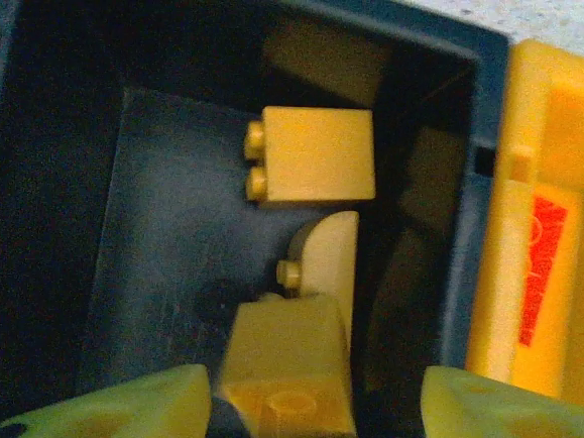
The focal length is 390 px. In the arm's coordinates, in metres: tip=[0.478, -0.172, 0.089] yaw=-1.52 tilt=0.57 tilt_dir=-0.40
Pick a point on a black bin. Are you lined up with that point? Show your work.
Black bin: pixel (129, 244)
Going straight down, the gripper lands at: (303, 371)
Gap right in the picture ≈ -0.054 m
Gap up in the picture ≈ 0.034 m
Picture right, in the arm's axes = (cos(yaw), sin(yaw)) = (cos(-1.52), sin(-1.52)) = (0.051, -0.999)
Picture up, in the arm's axes = (-sin(yaw), cos(yaw)) = (0.999, 0.051)
Move = gap right × picture right + gap up × picture up = -0.054 × (0.051, -0.999) + 0.034 × (0.999, 0.051) = (0.031, 0.056) m
Target = tip + move = (0.478, -0.172) + (0.031, 0.056) = (0.509, -0.116) m
Length of the move = √(0.031² + 0.056²) = 0.064 m
Lined up (within 0.02 m)? 0.064 ≥ 0.02, so no
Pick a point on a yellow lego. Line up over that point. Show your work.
Yellow lego: pixel (313, 155)
Going straight down, the gripper lands at: (303, 371)
Gap right in the picture ≈ 0.009 m
Gap up in the picture ≈ 0.065 m
Picture right, in the arm's axes = (cos(yaw), sin(yaw)) = (cos(-1.52), sin(-1.52)) = (0.051, -0.999)
Picture up, in the arm's axes = (-sin(yaw), cos(yaw)) = (0.999, 0.051)
Move = gap right × picture right + gap up × picture up = 0.009 × (0.051, -0.999) + 0.065 × (0.999, 0.051) = (0.065, -0.006) m
Target = tip + move = (0.478, -0.172) + (0.065, -0.006) = (0.543, -0.178) m
Length of the move = √(0.065² + (-0.006)²) = 0.065 m
Lined up before moving (within 0.02 m)? 0.065 ≥ 0.02, so no
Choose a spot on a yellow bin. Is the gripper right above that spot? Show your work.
Yellow bin: pixel (550, 335)
Going straight down, the gripper lands at: (303, 371)
Gap right in the picture ≈ 0.140 m
Gap up in the picture ≈ -0.009 m (measured parallel to the ground, though from here the point appears above the landing spot)
Picture right, in the arm's axes = (cos(yaw), sin(yaw)) = (cos(-1.52), sin(-1.52)) = (0.051, -0.999)
Picture up, in the arm's axes = (-sin(yaw), cos(yaw)) = (0.999, 0.051)
Move = gap right × picture right + gap up × picture up = 0.140 × (0.051, -0.999) + (-0.009) × (0.999, 0.051) = (-0.002, -0.140) m
Target = tip + move = (0.478, -0.172) + (-0.002, -0.140) = (0.476, -0.312) m
Length of the move = √((-0.002)² + (-0.140)²) = 0.140 m
Lined up (within 0.02 m)? 0.140 ≥ 0.02, so no
